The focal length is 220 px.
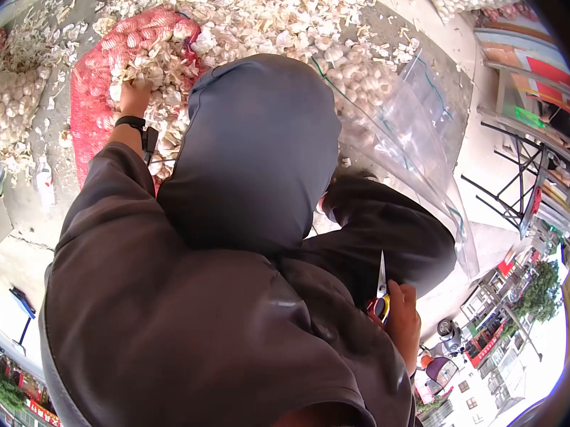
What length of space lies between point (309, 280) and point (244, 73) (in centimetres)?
22.7

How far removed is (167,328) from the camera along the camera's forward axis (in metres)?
0.103

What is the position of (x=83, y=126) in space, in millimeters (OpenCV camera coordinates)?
(-534, -237, 364)

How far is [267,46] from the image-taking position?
1.490 ft

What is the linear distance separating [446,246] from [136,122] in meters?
0.639

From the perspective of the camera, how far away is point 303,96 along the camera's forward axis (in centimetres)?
16.3

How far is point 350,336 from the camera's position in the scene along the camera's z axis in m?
0.212

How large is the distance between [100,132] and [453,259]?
0.919m

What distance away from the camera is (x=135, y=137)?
0.312 meters

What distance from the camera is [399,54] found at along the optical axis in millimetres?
556

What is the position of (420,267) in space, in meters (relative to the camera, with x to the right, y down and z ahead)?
(0.254, 0.099, 0.342)

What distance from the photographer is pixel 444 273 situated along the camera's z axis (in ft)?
1.157

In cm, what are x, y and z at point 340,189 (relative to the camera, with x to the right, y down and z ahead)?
(18.0, -7.6, 69.4)

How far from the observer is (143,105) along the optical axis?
353 mm

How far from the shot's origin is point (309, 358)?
0.133m
